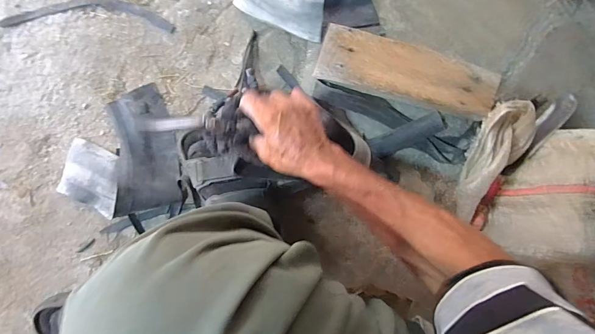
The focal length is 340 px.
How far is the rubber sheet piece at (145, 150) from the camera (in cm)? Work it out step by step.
Edges: (135, 89), (148, 209)
Actual size ≈ 19.7 cm
Apparent size = √((148 − 135)² + (209 − 89)²) = 121 px
Depth = focal length × actual size / apparent size = 340 × 19.7 / 121 = 55.4 cm
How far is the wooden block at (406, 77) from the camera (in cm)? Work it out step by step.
Edges: (320, 50), (494, 96)
Actual size ≈ 29.6 cm
Apparent size = √((494 − 320)² + (96 − 50)²) = 180 px
Depth = focal length × actual size / apparent size = 340 × 29.6 / 180 = 55.9 cm
